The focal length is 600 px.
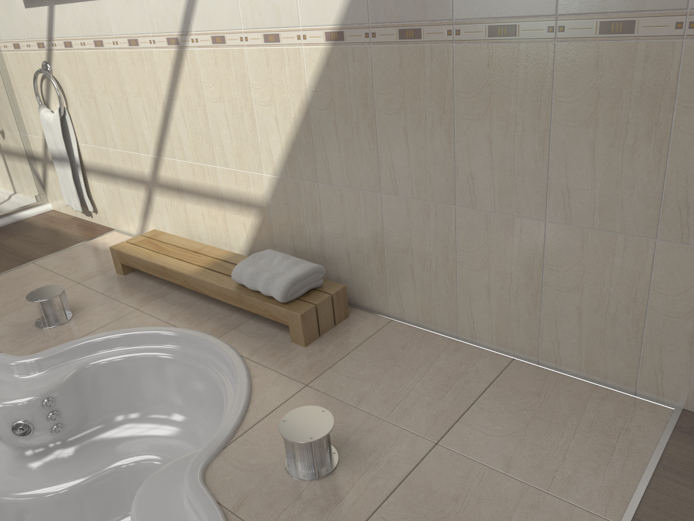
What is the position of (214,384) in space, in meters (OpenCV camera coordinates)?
(-0.49, 0.45, 2.20)

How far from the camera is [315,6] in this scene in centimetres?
202

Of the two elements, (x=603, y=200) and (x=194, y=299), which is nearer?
(x=603, y=200)

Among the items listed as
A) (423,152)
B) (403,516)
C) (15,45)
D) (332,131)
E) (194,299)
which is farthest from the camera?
(15,45)

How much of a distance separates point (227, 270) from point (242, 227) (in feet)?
0.92

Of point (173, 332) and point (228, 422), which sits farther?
point (173, 332)

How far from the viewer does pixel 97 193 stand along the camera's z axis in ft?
11.6

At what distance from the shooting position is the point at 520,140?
68.3 inches

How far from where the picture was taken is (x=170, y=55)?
261 cm

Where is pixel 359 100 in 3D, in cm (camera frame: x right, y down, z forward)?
(4, -55, 205)

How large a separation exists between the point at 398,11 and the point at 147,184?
1807 mm

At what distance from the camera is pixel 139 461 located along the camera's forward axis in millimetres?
2324

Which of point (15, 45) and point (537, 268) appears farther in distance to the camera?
point (15, 45)

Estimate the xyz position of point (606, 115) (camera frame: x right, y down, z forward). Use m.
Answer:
(0.67, -0.38, 1.56)

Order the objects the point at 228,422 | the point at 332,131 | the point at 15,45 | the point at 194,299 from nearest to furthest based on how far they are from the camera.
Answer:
the point at 228,422 → the point at 332,131 → the point at 194,299 → the point at 15,45

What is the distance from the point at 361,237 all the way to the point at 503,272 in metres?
0.58

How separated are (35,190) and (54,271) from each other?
116cm

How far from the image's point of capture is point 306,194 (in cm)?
239

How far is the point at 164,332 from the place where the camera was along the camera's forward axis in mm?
2361

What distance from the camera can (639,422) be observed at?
1692 millimetres

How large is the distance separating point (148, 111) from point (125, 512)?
1.78 m

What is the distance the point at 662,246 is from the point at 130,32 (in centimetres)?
237

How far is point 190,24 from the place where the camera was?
8.04 ft
